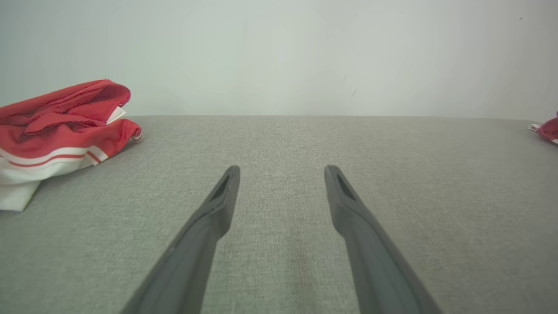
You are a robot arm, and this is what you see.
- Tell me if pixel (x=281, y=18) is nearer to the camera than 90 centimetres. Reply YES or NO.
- YES
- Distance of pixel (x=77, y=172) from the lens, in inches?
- 8.9 inches
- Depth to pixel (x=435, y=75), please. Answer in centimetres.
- 52.9 centimetres
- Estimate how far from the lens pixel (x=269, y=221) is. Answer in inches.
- 7.0 inches
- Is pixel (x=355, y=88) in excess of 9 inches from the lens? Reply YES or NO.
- YES
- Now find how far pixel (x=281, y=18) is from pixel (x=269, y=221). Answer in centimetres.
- 44.4 centimetres
